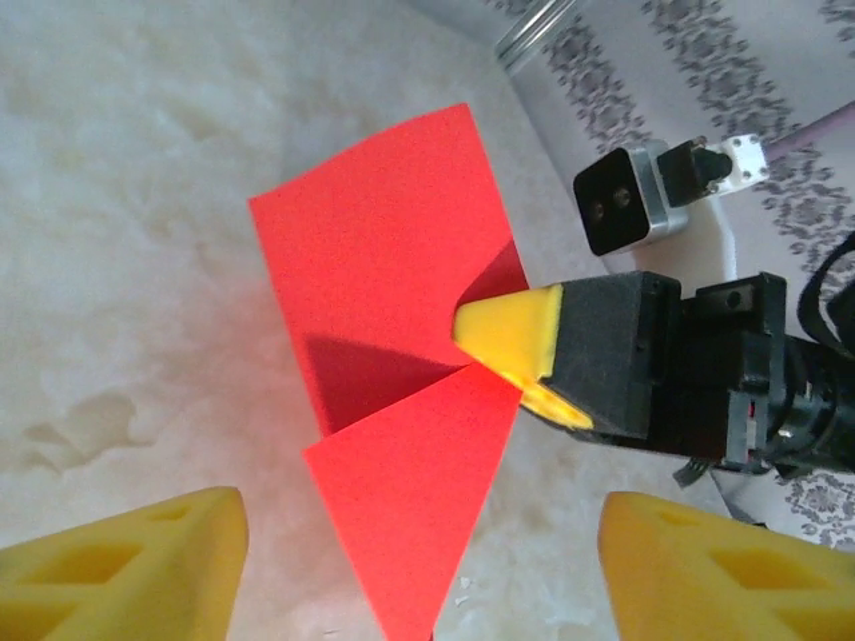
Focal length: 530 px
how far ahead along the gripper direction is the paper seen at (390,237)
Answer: 0.118 metres
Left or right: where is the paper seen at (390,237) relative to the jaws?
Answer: Left
